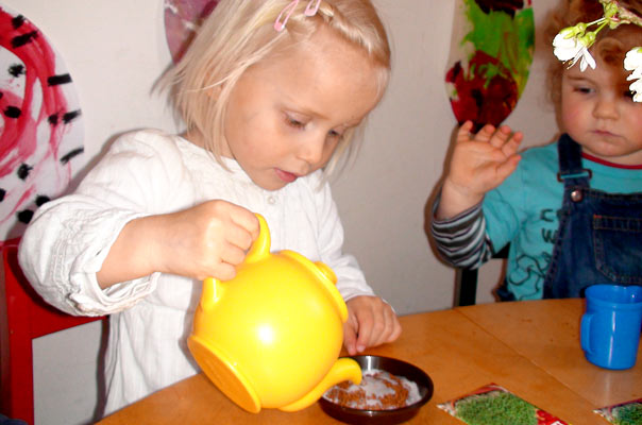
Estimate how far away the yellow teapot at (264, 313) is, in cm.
52.1
